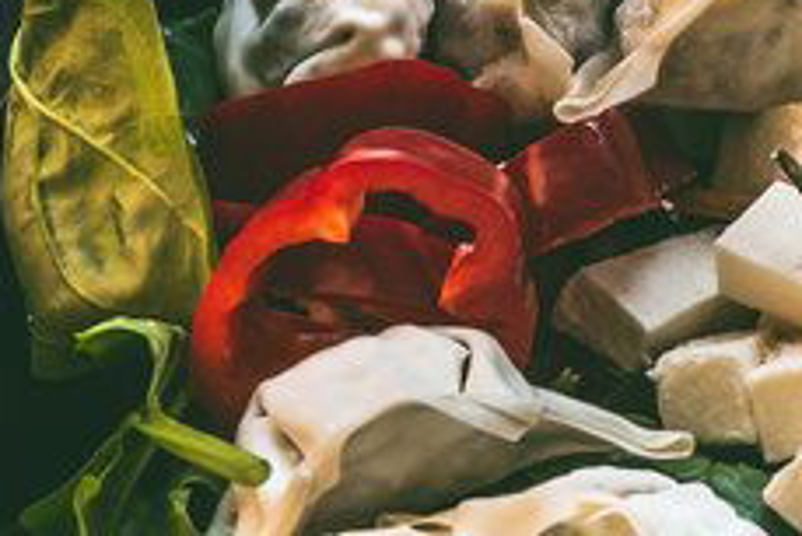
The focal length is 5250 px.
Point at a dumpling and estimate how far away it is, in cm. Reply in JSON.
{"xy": [404, 432], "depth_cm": 83.3}
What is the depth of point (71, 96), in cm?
89.2
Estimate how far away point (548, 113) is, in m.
0.920
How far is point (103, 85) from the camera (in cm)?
89.1
